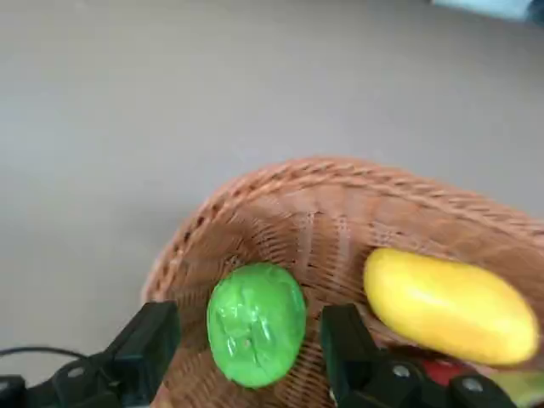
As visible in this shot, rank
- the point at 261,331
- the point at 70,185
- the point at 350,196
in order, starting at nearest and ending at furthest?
the point at 261,331, the point at 350,196, the point at 70,185

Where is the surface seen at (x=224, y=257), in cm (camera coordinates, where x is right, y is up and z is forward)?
(-4.0, -4.1, 26.6)

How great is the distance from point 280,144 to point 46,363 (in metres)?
0.282

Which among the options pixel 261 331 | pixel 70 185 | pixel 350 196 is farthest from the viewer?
pixel 70 185

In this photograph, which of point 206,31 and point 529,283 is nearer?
point 529,283

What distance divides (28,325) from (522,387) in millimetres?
375

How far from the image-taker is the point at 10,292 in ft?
0.948

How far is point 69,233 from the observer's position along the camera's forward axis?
0.289m

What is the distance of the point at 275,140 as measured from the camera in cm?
28.5

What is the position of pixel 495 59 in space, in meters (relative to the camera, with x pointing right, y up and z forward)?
(0.189, 0.128, 0.280)

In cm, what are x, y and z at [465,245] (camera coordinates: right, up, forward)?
(13.7, -2.7, 23.5)

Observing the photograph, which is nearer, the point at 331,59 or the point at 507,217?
the point at 507,217

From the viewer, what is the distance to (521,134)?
0.912 feet

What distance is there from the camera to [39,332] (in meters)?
0.288

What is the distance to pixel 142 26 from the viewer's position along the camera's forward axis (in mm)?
290

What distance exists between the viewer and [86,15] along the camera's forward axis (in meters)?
0.292

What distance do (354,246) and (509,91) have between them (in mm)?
190

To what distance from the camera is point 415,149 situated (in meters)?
0.281

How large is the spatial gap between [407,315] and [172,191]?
208 millimetres

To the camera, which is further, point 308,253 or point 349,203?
point 308,253

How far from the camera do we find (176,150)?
0.287 metres

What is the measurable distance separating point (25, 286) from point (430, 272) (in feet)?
1.095

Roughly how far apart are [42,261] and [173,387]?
0.167 meters
